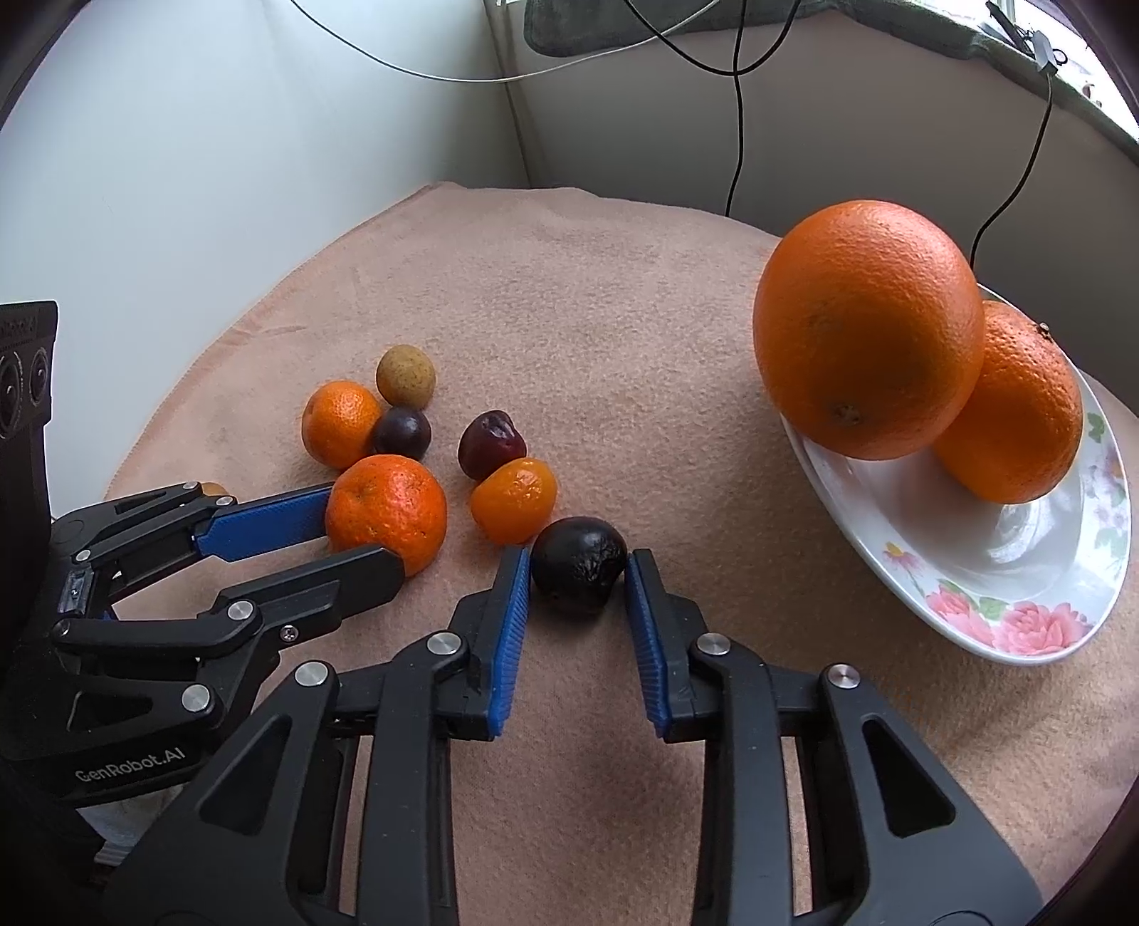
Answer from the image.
Prompt: Could you tell me whether the dark wrinkled plum would fit into a gap 60mm wide?
Response: Yes.

Prompt: Work out whether the dark wrinkled plum or the large orange is the more distant one.
Response: Of the two, the dark wrinkled plum and the large orange, the farther is the dark wrinkled plum.

Prompt: Based on this photo, what's the distance between the dark wrinkled plum at x=579, y=563 and the large orange at x=865, y=332, in mm?
Response: The 3D distance between the dark wrinkled plum and the large orange comes to 88mm.

